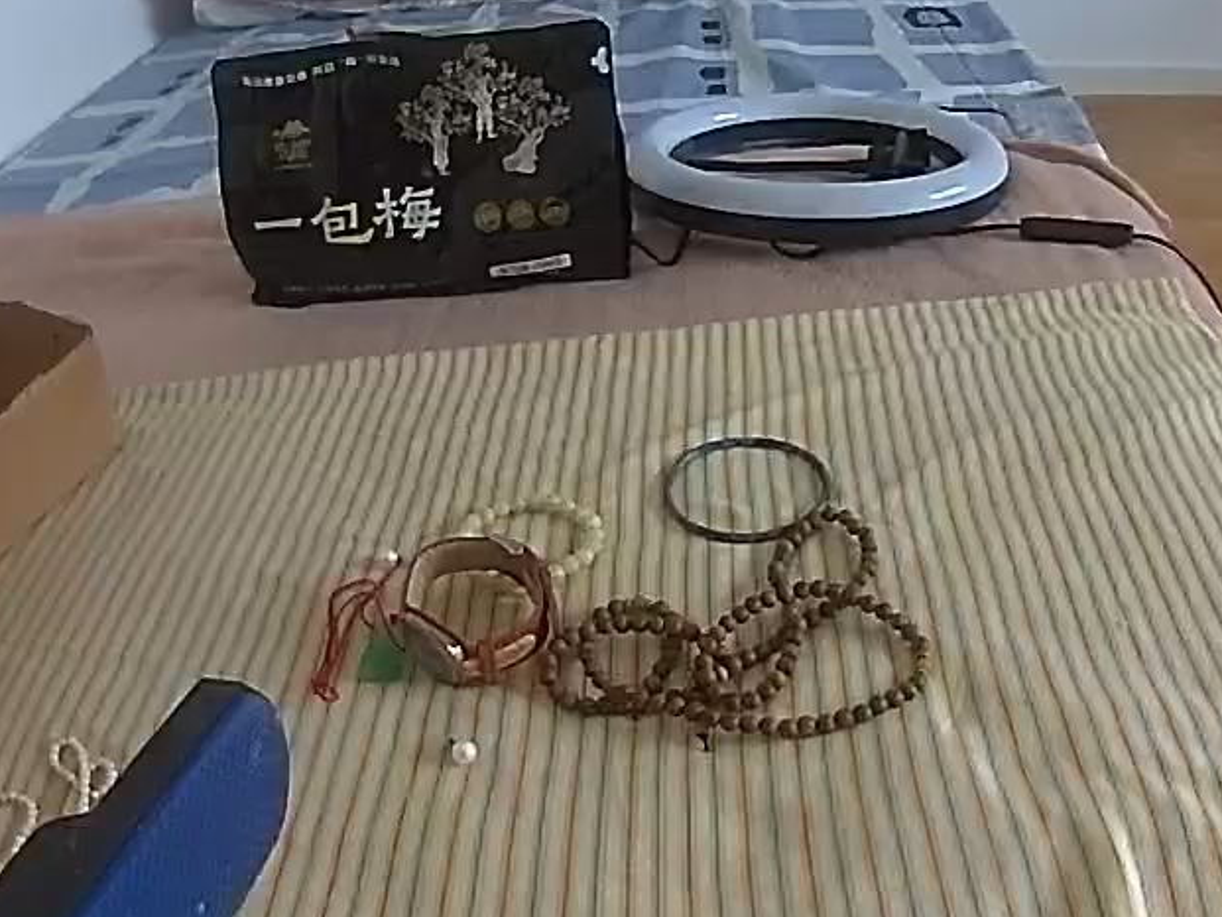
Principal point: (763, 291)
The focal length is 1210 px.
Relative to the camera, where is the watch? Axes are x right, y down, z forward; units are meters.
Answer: (-0.117, 0.108, 0.448)
